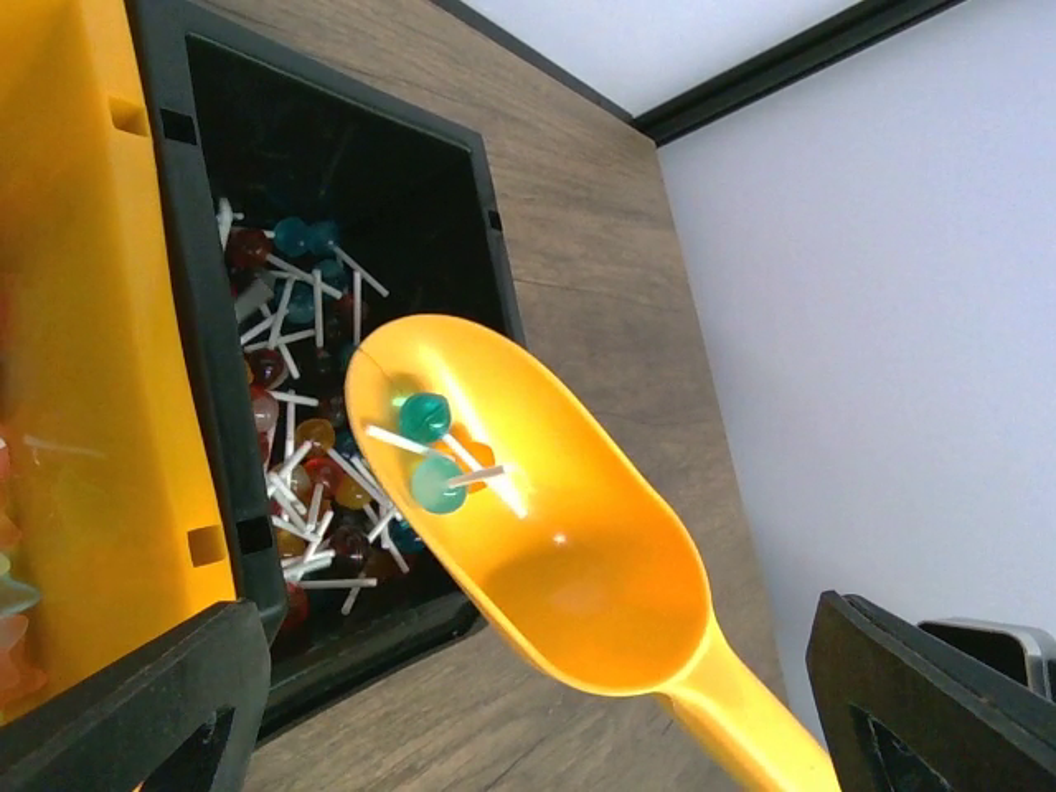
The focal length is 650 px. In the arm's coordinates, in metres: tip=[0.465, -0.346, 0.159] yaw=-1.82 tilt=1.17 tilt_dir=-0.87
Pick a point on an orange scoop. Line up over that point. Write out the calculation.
Orange scoop: at (570, 551)
Going straight down, the gripper lands at: (107, 660)
Offset right in the image ≈ 0.082 m
Offset up in the image ≈ 0.030 m
Image right, in the arm's axes = (cos(yaw), sin(yaw)) = (cos(-1.82), sin(-1.82)) = (-0.247, -0.969)
Image up, in the arm's axes = (-sin(yaw), cos(yaw)) = (0.969, -0.247)
Move = offset right × image right + offset up × image up = 0.082 × (-0.247, -0.969) + 0.030 × (0.969, -0.247) = (0.009, -0.087) m
Target = tip + move = (0.465, -0.346) + (0.009, -0.087) = (0.474, -0.433) m
Length of the move = √(0.009² + (-0.087)²) = 0.087 m
Lined up already (within 0.02 m)? 0.087 ≥ 0.02, so no
